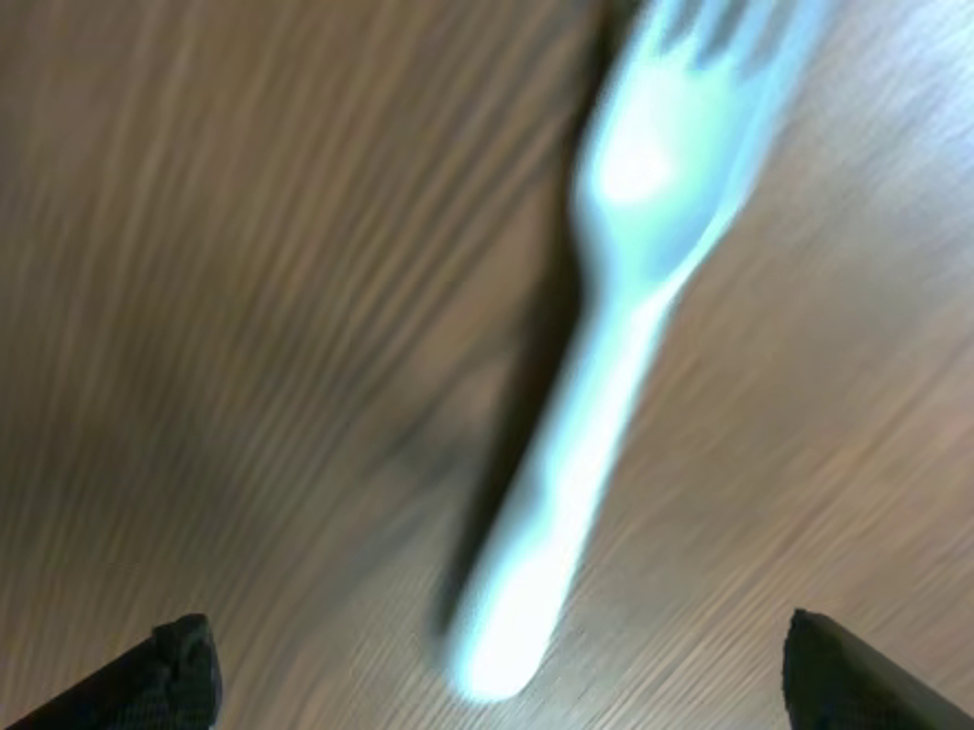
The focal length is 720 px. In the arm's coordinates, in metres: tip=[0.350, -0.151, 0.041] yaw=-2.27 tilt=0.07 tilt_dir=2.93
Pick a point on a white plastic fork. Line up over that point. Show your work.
White plastic fork: at (717, 53)
Where the gripper would land: (476, 453)
Gap right in the picture ≈ 0.034 m
Gap up in the picture ≈ 0.070 m
Picture right, in the arm's axes = (cos(yaw), sin(yaw)) = (cos(-2.27), sin(-2.27)) = (-0.644, -0.765)
Picture up, in the arm's axes = (-sin(yaw), cos(yaw)) = (0.765, -0.644)
Move = gap right * picture right + gap up * picture up = 0.034 * (-0.644, -0.765) + 0.070 * (0.765, -0.644) = (0.032, -0.071) m
New position = tip + move = (0.350, -0.151) + (0.032, -0.071) = (0.382, -0.222) m
Length of the move = sqrt(0.032^2 + (-0.071)^2) = 0.078 m
Lined up to begin with (within 0.02 m)? 0.078 >= 0.02, so no
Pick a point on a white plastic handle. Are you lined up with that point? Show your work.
White plastic handle: at (506, 614)
Where the gripper would land: (476, 453)
Gap right in the picture ≈ 0.006 m
Gap up in the picture ≈ -0.035 m
Picture right, in the arm's axes = (cos(yaw), sin(yaw)) = (cos(-2.27), sin(-2.27)) = (-0.644, -0.765)
Picture up, in the arm's axes = (-sin(yaw), cos(yaw)) = (0.765, -0.644)
Move = gap right * picture right + gap up * picture up = 0.006 * (-0.644, -0.765) + (-0.035) * (0.765, -0.644) = (-0.031, 0.018) m
New position = tip + move = (0.350, -0.151) + (-0.031, 0.018) = (0.319, -0.133) m
Length of the move = sqrt((-0.031)^2 + 0.018^2) = 0.036 m
Lined up (within 0.02 m)? 0.036 >= 0.02, so no
